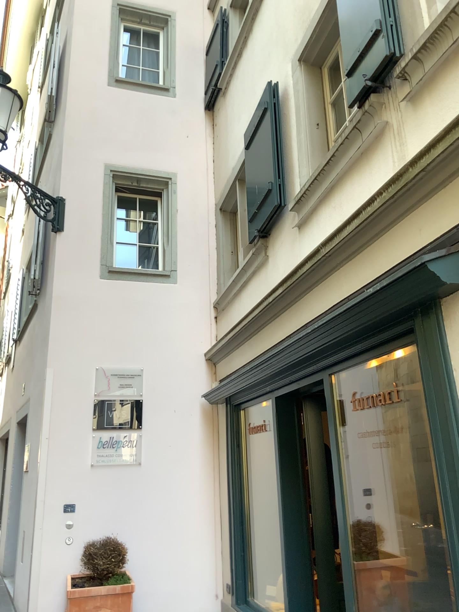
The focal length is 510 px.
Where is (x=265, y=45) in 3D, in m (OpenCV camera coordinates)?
(0.33, -2.44, 4.81)

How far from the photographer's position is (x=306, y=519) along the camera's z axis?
3.97m

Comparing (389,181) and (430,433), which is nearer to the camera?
(430,433)

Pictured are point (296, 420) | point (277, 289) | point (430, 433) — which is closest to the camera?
point (430, 433)

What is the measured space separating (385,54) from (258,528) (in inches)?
160

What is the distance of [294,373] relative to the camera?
11.6 feet

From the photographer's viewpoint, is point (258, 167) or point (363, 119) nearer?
point (363, 119)

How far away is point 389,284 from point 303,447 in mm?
2286

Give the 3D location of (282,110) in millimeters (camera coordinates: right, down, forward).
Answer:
(412, -1552, 4070)

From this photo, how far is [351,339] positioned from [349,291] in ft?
0.92

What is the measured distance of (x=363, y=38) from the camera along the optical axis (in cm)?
268

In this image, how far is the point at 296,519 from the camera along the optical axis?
3994 mm

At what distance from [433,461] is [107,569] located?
11.0 ft

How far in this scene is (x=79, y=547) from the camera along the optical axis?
15.1 feet

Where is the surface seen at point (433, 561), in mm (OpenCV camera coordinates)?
(872, 1110, 2197)

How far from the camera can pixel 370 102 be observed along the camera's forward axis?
9.02 feet

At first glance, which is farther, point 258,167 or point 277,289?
point 258,167

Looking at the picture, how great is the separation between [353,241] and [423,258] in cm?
75

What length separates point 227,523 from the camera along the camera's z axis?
4.92m

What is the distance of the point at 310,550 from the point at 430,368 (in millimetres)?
2398

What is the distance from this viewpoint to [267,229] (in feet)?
13.6

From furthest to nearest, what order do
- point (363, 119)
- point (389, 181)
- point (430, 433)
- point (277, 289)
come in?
point (277, 289) > point (363, 119) > point (389, 181) > point (430, 433)

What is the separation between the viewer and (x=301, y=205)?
3.62 metres
